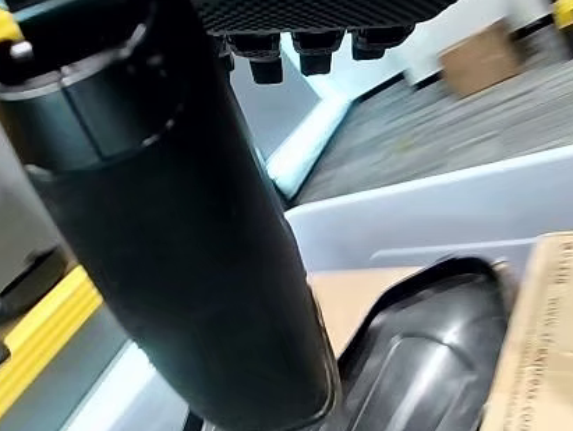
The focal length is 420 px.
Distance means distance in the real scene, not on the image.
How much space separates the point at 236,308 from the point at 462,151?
1.43 meters

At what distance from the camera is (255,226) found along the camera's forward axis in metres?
0.06

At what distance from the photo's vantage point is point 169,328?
0.219 ft

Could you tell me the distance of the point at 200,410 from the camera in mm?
83

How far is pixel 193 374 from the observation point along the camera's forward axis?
0.243ft

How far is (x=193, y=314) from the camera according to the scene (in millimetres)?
65

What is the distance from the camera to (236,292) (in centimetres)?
6.5

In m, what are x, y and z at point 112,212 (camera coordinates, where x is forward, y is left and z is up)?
(0.054, 0.023, 0.000)

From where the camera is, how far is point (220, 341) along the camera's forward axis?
0.07 meters

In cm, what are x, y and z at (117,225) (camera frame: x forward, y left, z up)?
(5.5, 2.2, -0.1)

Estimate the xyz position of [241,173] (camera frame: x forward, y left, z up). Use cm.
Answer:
(6.0, 0.6, 0.6)

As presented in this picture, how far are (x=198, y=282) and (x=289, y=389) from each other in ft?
0.11

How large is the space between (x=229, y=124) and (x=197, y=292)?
0.03 m

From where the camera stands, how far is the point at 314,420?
92mm

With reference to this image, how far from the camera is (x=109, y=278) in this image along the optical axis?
6.1 cm

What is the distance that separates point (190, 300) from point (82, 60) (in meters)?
0.04
